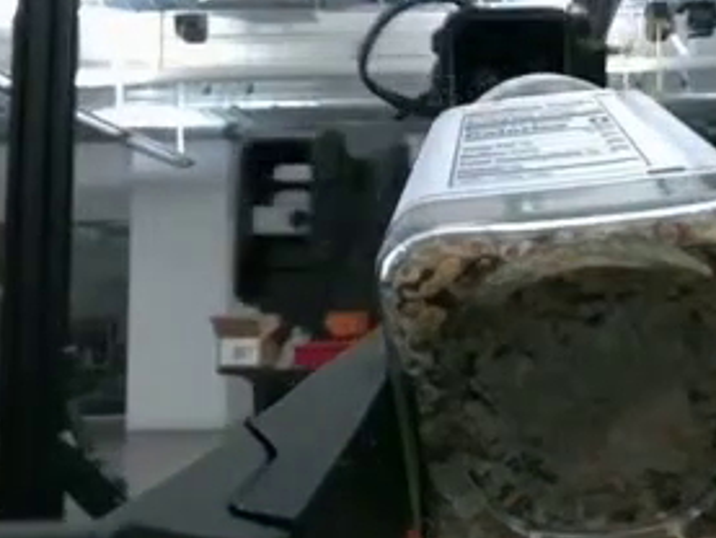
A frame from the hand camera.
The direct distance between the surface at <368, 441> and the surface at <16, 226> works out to 62.0cm.
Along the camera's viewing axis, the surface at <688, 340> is 7.7cm out.
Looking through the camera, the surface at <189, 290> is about 553.1cm away.
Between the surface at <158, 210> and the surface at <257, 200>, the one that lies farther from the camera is the surface at <158, 210>.
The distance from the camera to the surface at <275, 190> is 27.8cm.
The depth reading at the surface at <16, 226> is 64.9cm.
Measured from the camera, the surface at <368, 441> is 8.1cm away.
